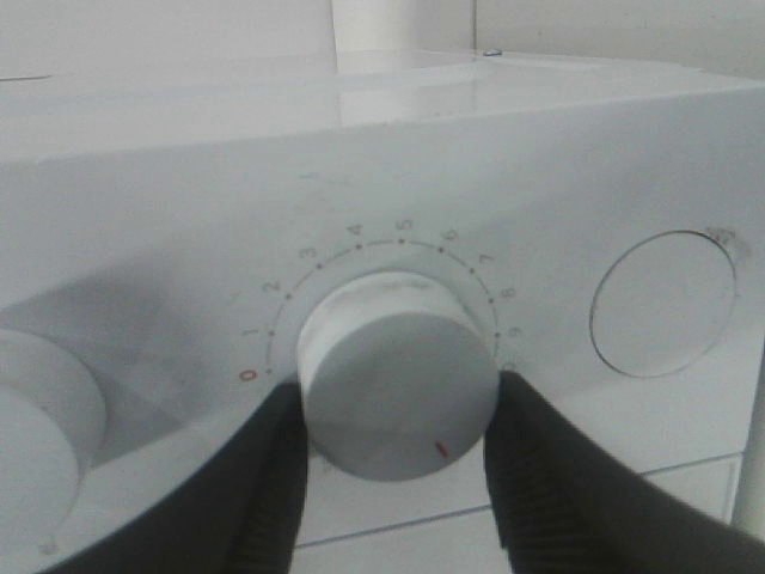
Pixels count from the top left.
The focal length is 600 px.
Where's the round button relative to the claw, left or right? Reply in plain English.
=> Going by the photo, right.
